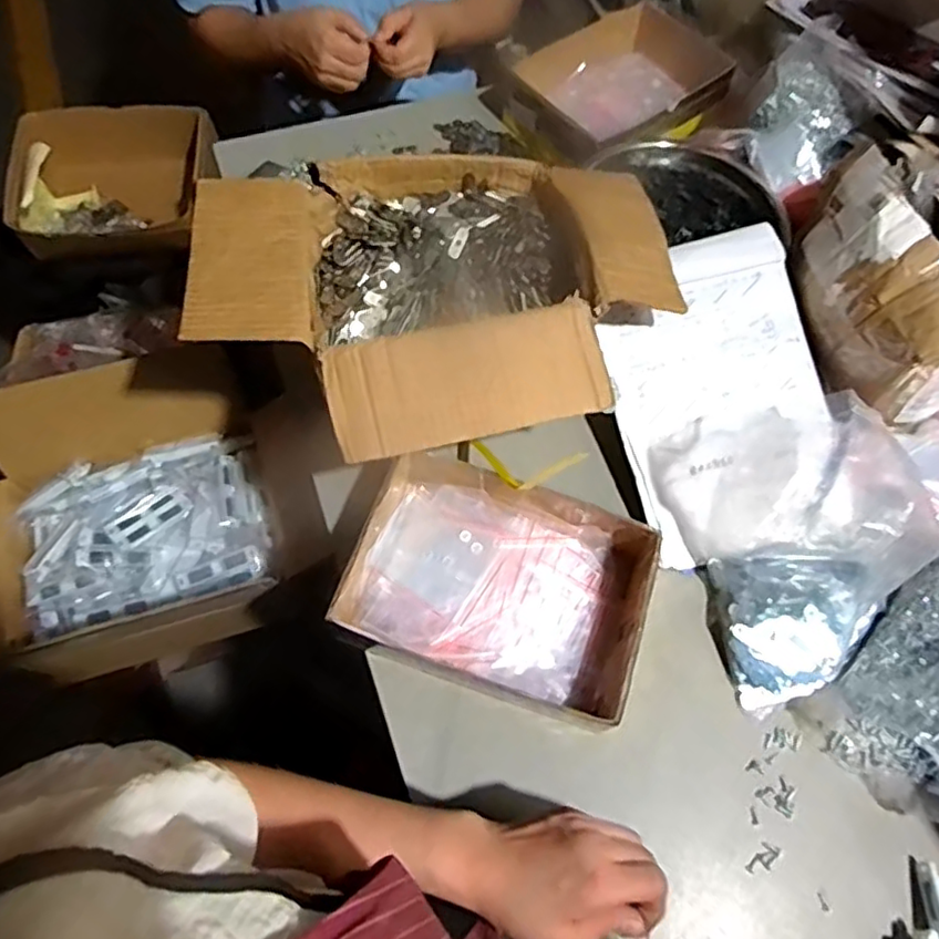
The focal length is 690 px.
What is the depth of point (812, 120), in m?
0.753
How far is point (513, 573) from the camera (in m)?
0.583
